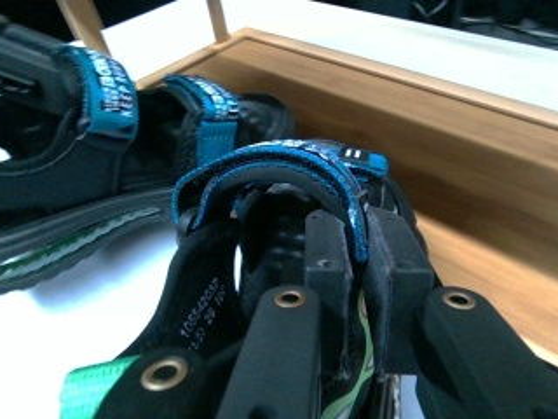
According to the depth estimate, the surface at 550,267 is 19.5 cm from the camera.
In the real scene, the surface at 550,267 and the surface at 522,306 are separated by 3.3 cm, point to point.
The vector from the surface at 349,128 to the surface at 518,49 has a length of 23.1 cm.
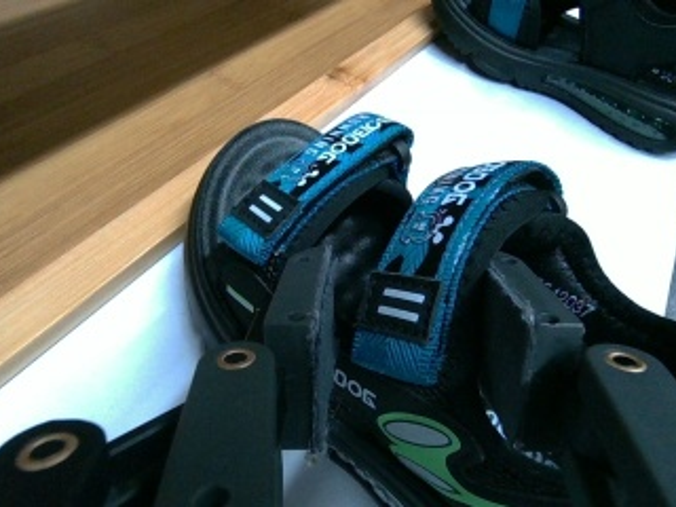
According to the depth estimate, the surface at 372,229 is 12.7 cm from the camera.
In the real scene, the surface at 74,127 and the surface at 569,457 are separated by 22.1 cm, point to point.
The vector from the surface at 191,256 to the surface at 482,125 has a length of 18.3 cm.
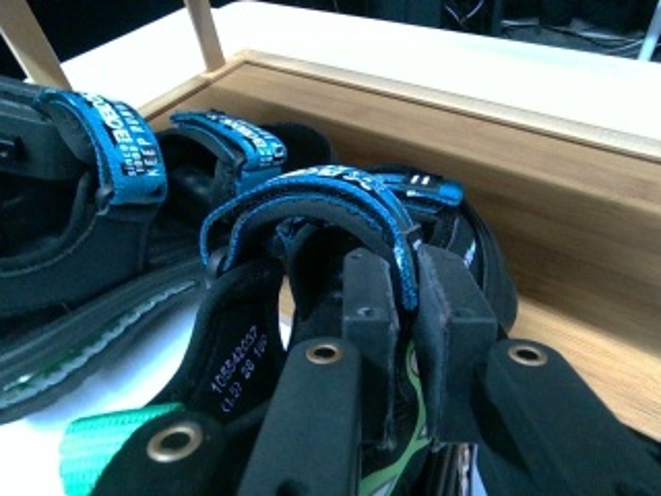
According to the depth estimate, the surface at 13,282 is 15.1 cm from the camera.
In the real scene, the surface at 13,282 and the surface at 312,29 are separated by 42.6 cm, point to point.
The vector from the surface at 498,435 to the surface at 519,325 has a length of 15.2 cm.
